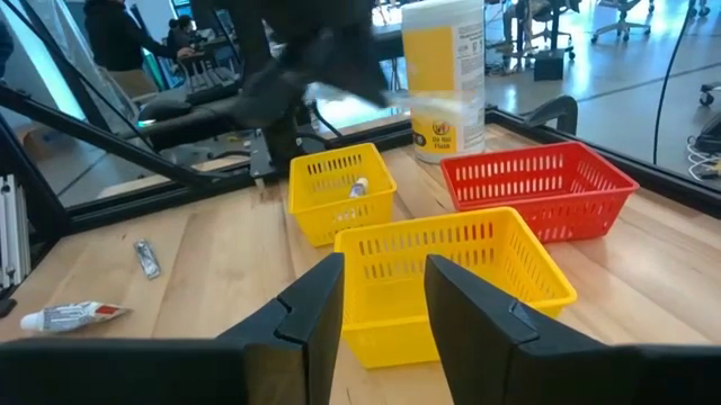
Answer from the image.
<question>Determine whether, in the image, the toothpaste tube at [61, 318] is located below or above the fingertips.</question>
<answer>Below.</answer>
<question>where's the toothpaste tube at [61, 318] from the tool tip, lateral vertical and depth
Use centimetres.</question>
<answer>Left 29.1 cm, then down 16.7 cm, then forward 18.8 cm.</answer>
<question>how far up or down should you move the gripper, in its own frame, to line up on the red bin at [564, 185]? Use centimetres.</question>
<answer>Down 6.7 cm.</answer>
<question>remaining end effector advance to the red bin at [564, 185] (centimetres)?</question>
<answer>29.3 cm.</answer>
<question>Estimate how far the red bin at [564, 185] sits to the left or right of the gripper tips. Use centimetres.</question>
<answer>Right 22.1 cm.</answer>
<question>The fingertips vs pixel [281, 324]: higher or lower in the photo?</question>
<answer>Higher.</answer>
